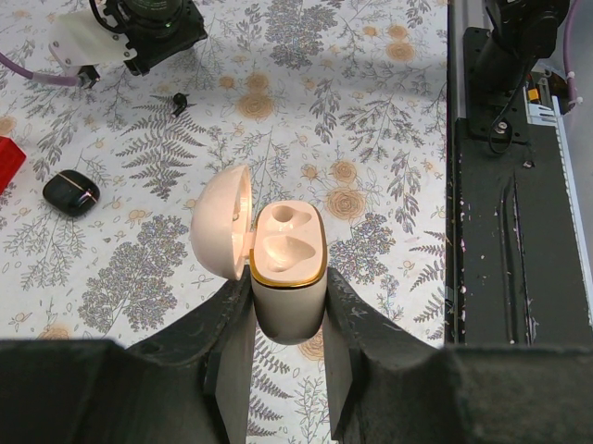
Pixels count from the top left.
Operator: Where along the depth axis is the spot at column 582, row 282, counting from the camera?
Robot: 15.3 inches.
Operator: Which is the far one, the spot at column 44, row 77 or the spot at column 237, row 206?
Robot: The spot at column 44, row 77.
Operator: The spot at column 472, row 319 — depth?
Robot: 14.6 inches.
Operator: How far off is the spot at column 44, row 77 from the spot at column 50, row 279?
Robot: 8.6 inches.
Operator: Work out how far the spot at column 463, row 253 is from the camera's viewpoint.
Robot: 15.9 inches.
